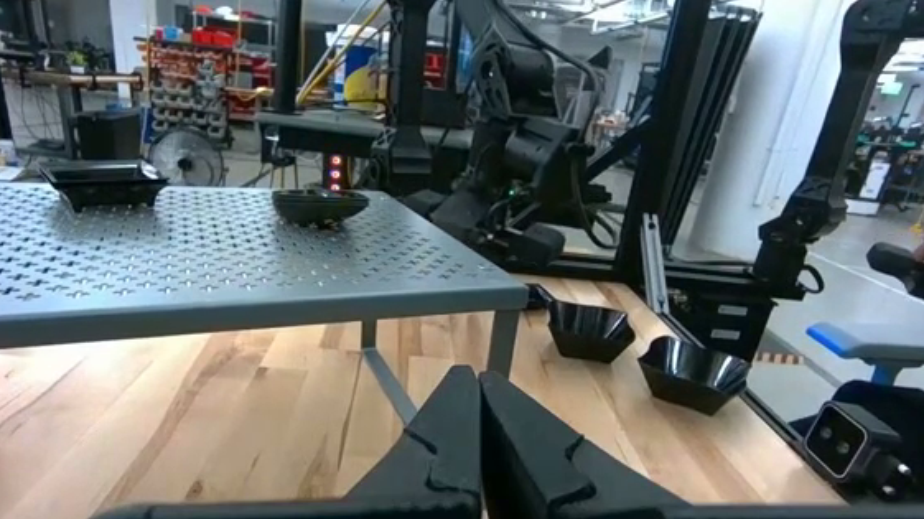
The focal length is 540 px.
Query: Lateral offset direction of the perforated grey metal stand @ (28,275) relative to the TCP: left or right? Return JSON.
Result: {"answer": "left"}
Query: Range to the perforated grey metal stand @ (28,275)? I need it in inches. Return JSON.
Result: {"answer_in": 9}
